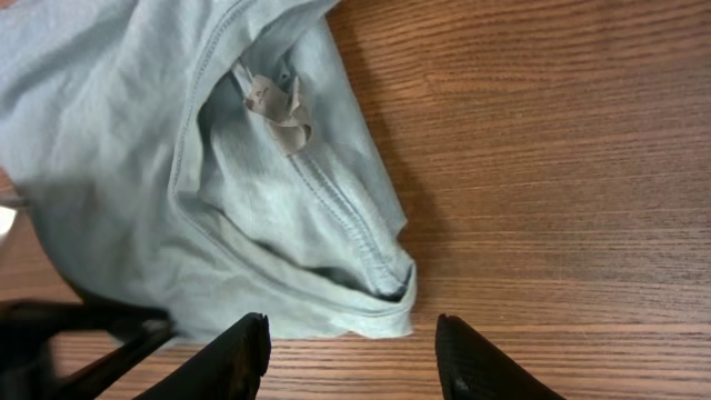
Find: distance between gripper tips and the cloth at [206, 226]. [centimeters] -> 14.9 cm.
